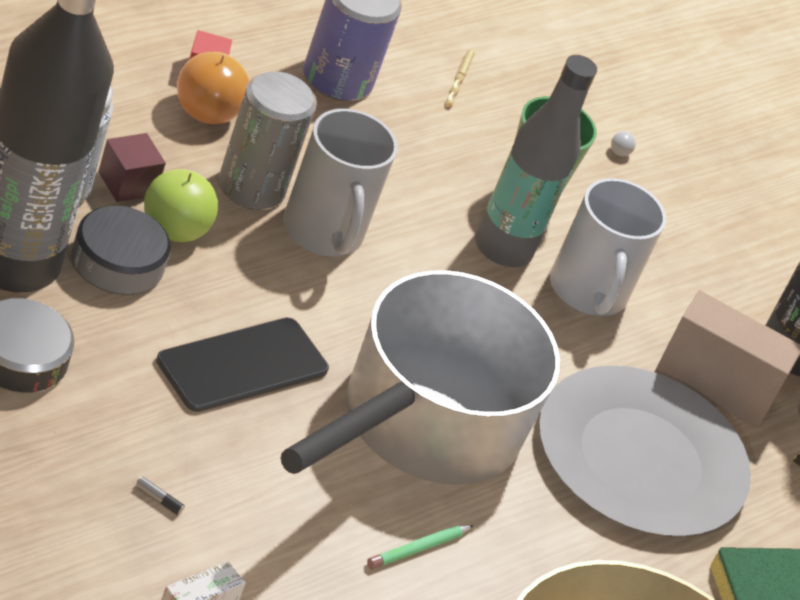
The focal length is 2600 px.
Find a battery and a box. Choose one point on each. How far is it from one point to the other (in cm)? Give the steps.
Battery: pixel (160, 495), depth ~ 215.0 cm
Box: pixel (728, 358), depth ~ 239.1 cm
Difference across the image ~ 51.1 cm
Depth difference = 239.1 - 215.0 = 24.1 cm
Distance = sqrt(difference across the image**2 + depth difference**2) = sqrt(51.1**2 + 24.1**2) = 56.5 cm
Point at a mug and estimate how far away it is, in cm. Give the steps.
Pixel: (339, 182)
Edge pixels: (315, 252), (364, 113)
Apparent size = sqrt((364 - 315)**2 + (252 - 113)**2) = 147 px
Real size ~ 13.6 cm
Distance = focal length * real size / apparent size = 2600 * 13.6 / 147 = 240.5 cm
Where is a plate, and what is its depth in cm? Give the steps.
Pixel: (645, 450)
Edge pixels: (546, 401), (745, 500)
Apparent size = sqrt((745 - 546)**2 + (500 - 401)**2) = 222 px
Real size ~ 19.9 cm
Distance = focal length * real size / apparent size = 2600 * 19.9 / 222 = 233.1 cm
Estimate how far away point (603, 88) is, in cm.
272.4
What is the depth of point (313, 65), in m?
2.58
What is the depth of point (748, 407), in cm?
241.3
